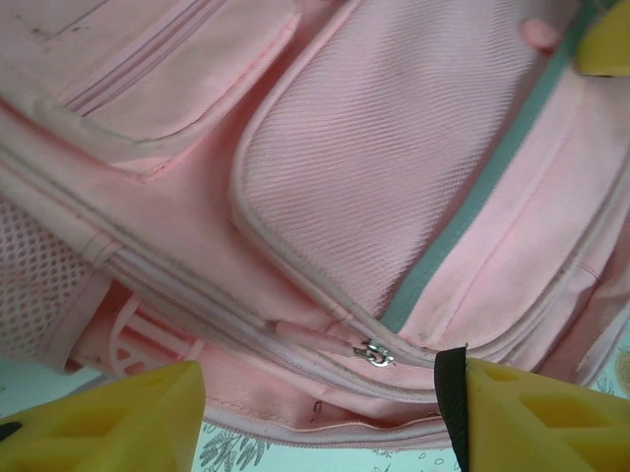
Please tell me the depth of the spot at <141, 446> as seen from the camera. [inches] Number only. 2.5
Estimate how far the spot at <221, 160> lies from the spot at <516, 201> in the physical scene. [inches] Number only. 5.0
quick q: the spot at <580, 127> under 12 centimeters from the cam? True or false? False.
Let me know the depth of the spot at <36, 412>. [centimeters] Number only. 6.8
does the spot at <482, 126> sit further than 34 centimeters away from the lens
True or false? False.
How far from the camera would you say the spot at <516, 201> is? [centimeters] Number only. 16.8
